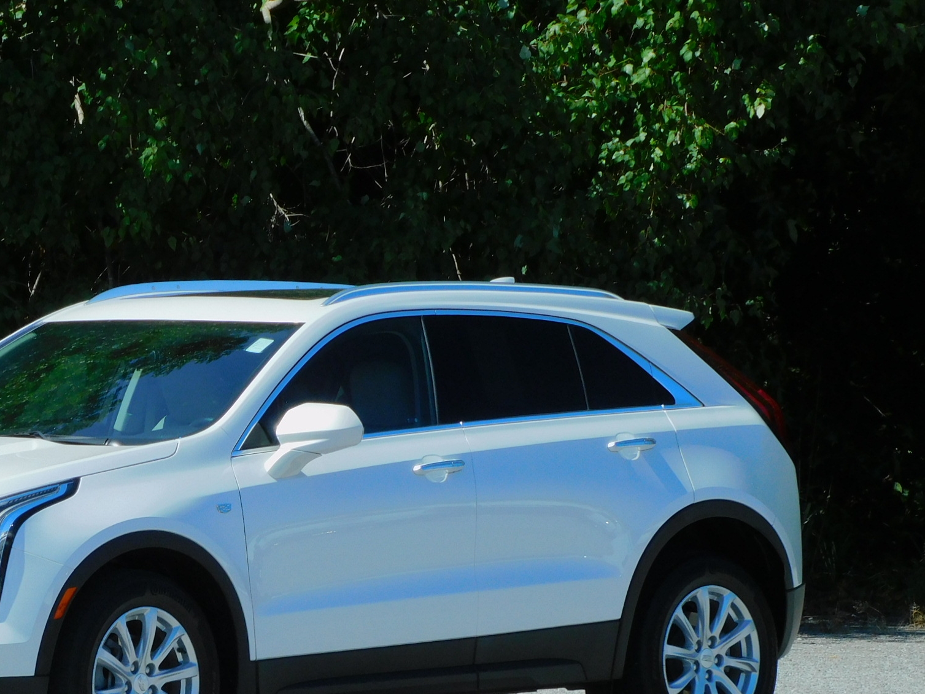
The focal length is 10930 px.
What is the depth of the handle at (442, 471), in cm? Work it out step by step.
Edge pixels: (412, 470), (464, 468)
Actual size ≈ 17.3 cm
Size in the image = √((464 - 412)² + (470 - 468)²) = 52 px
Depth = focal length × actual size / size in the image = 10930 × 17.3 / 52 = 3636.3 cm
